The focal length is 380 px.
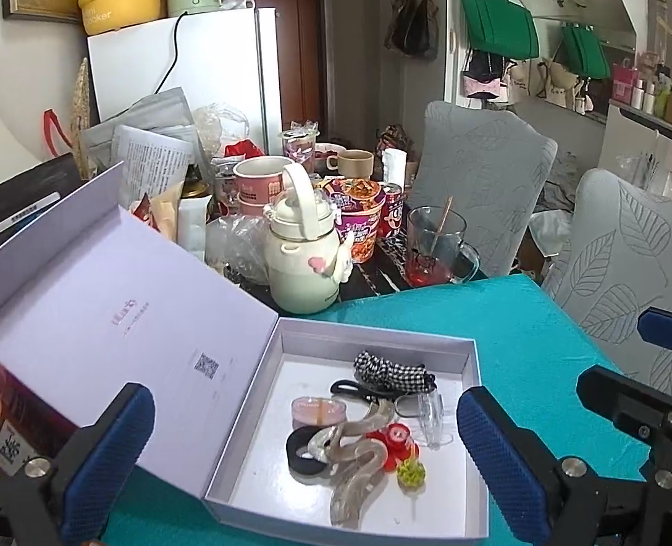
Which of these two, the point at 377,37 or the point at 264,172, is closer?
the point at 264,172

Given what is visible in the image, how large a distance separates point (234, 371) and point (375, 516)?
18.5cm

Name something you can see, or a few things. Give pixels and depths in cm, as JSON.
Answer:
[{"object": "teal-covered table", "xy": [538, 330], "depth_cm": 46.6}]

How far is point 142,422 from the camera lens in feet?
0.31

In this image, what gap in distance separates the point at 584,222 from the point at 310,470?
1.917ft

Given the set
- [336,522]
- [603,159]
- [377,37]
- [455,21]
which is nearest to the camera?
[336,522]

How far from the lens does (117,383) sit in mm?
251

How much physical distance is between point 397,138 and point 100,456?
8.631 ft

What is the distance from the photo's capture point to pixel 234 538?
10.18 inches

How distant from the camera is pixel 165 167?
1.656ft

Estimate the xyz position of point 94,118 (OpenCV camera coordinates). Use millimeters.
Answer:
(-650, -428, 818)

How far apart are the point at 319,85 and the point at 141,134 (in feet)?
12.22

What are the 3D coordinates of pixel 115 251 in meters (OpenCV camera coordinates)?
(-0.213, -0.022, 0.324)

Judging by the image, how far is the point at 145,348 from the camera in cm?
28.6

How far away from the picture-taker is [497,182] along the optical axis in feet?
2.68

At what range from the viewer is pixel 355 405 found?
0.38 meters

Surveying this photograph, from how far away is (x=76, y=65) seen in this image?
0.76 metres

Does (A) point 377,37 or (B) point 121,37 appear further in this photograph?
(A) point 377,37
